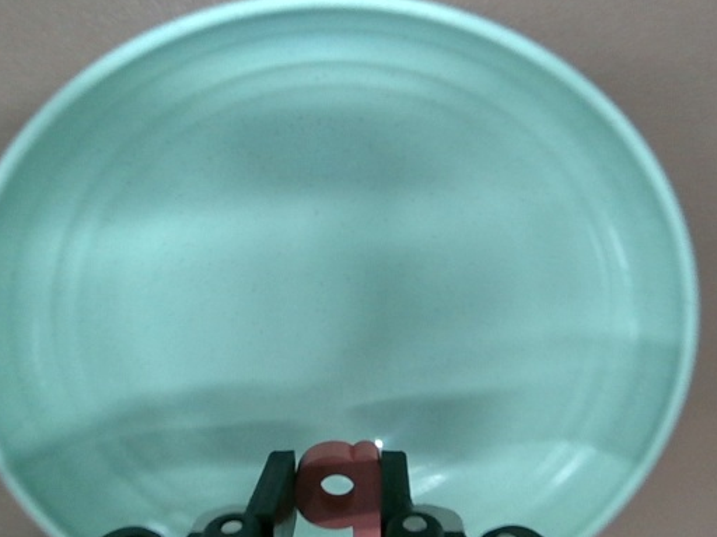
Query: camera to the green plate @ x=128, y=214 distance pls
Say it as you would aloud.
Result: fourteen centimetres
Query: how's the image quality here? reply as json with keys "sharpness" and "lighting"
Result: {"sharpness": "a bit soft", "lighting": "dim and uneven, with soft shadows and a few shiny highlights"}
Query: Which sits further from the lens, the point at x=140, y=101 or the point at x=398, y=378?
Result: the point at x=398, y=378
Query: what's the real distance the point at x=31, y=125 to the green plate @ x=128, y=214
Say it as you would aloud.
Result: three centimetres
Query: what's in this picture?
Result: a robot gripper holds a small red piece with a round hole over a big mint green plate on a brownish surface.
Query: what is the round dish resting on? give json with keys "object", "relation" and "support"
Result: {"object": "mint green plate", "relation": "on", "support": "brownish surface"}
